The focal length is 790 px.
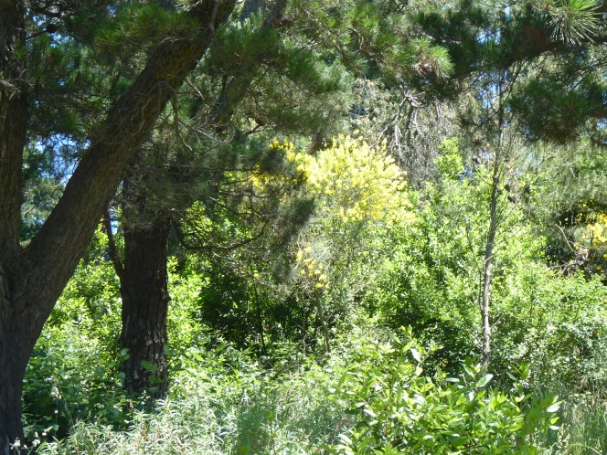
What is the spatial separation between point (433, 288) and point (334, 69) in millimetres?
5515

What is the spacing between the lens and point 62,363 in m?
7.47

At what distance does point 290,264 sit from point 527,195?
174 inches

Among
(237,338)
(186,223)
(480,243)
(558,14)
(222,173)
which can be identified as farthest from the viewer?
(237,338)

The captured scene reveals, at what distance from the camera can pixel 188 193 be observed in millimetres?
6581

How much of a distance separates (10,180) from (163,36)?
5.01 ft

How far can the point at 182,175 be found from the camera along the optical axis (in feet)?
22.1

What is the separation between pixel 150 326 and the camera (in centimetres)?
785

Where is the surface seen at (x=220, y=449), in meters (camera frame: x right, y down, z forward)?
(-0.45, 1.21, 4.34)

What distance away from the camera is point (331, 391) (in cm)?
377

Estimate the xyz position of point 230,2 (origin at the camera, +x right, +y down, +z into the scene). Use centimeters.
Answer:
(-41, -130, 466)

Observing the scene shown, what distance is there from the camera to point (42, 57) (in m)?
5.11

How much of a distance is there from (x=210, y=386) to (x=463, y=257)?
430 centimetres

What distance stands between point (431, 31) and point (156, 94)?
2.05 m

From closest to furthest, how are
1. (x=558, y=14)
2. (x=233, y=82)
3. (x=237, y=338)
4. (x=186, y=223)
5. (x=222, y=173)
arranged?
(x=558, y=14)
(x=233, y=82)
(x=222, y=173)
(x=186, y=223)
(x=237, y=338)

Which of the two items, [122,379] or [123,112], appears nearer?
[123,112]

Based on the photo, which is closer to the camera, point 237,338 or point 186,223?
point 186,223

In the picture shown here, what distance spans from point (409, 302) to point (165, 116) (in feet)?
17.3

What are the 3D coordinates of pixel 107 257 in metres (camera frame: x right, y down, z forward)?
(-3.46, 0.53, 14.36)

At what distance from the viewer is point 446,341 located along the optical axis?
10289mm

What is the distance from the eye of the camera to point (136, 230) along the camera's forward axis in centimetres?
736

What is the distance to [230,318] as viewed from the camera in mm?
12418

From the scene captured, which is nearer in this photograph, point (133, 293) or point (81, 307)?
point (133, 293)
